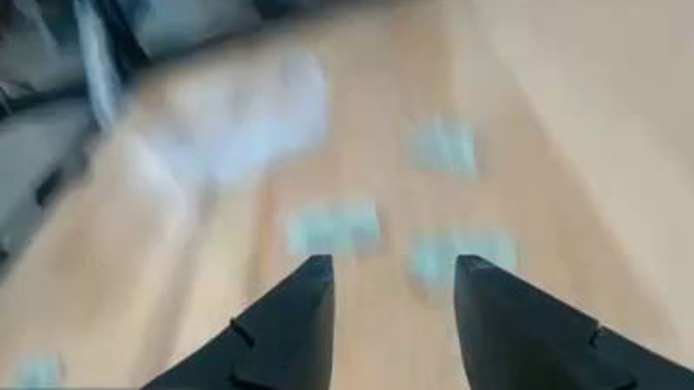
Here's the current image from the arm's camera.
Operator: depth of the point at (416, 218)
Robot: 33.1 cm
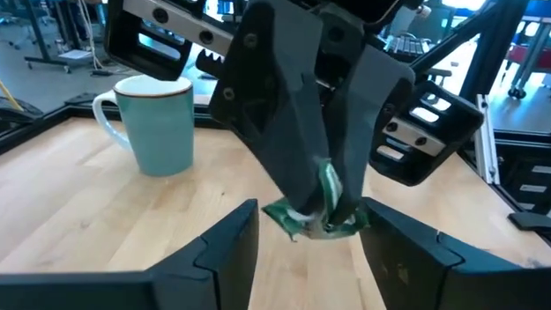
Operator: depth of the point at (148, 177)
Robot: 39.2 cm
